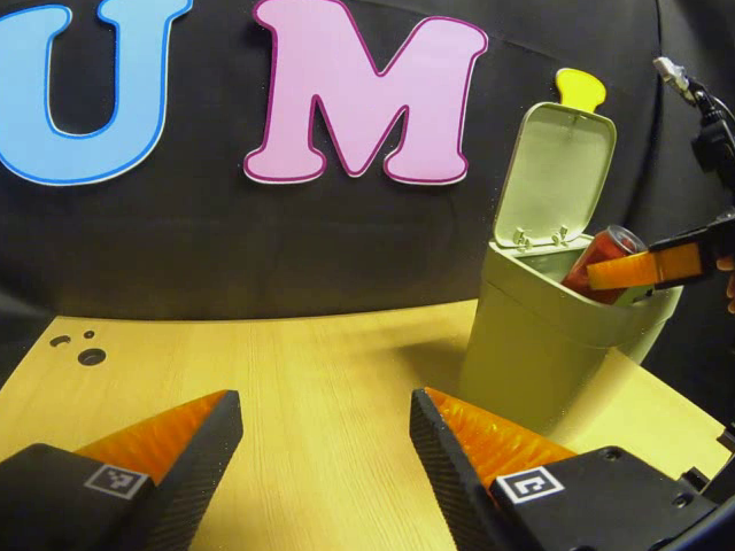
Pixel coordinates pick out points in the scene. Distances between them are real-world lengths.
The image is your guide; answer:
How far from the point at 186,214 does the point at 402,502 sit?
52.3 cm

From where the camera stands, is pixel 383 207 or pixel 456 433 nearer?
pixel 456 433

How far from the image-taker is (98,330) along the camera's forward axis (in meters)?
0.570

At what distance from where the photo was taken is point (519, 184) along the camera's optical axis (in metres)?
0.391

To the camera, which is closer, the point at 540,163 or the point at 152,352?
the point at 540,163

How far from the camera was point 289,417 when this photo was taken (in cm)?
47.4

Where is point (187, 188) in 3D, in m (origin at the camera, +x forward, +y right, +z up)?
(0.455, -0.249, 0.133)

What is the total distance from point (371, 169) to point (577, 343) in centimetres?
39.7

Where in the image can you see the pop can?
[601, 248]

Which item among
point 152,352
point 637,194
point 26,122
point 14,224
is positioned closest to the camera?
point 26,122

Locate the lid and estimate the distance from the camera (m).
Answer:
(556,176), 0.407 m

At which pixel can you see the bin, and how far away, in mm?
(527, 350), 357 mm

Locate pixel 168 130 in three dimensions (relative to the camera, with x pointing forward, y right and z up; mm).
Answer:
(385, -252, 206)

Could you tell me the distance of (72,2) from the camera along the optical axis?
0.210m

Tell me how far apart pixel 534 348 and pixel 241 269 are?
17.85 inches

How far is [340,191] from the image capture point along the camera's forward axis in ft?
1.778

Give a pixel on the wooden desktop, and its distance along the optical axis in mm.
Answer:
[296, 385], 539 mm

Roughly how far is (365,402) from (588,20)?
892mm

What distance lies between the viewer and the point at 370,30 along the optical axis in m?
0.385

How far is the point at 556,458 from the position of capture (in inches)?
3.59

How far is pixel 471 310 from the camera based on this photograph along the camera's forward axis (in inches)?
30.87
